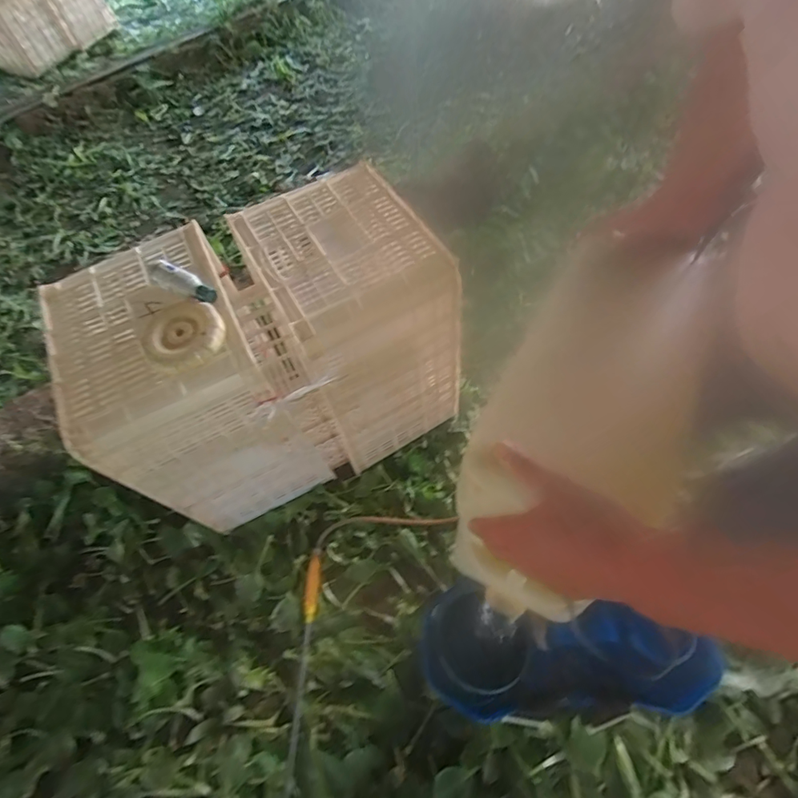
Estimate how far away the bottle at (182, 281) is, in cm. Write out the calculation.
Endpoints: (147, 266), (217, 298)
True span ≈ 13.3 cm
Span in the image = √((217 - 147)² + (298 - 266)²) = 77 px
Focal length ≈ 480 px
Depth = focal length · true span / span in the image = 480 · 13.3 / 77 = 82.9 cm
